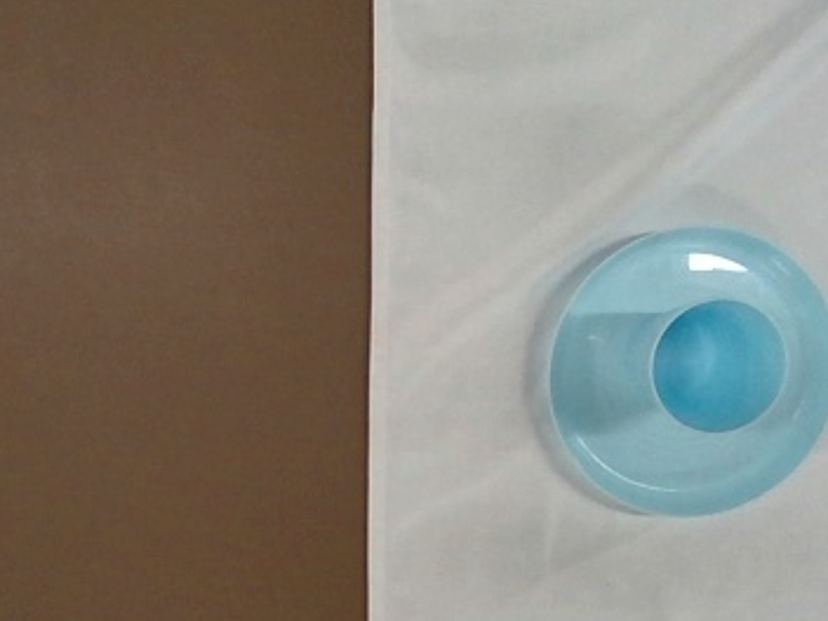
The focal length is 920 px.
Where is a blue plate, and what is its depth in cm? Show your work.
Location: (657, 464)
Opposite edges: (693, 229), (693, 513)
Size in the image = 513 − 229 = 284 px
True size ≈ 18.3 cm
Depth = focal length × true size ÷ size in the image = 920 × 18.3 ÷ 284 = 59.3 cm
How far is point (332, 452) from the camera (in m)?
0.602
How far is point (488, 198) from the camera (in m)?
0.572
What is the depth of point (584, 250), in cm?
57.6
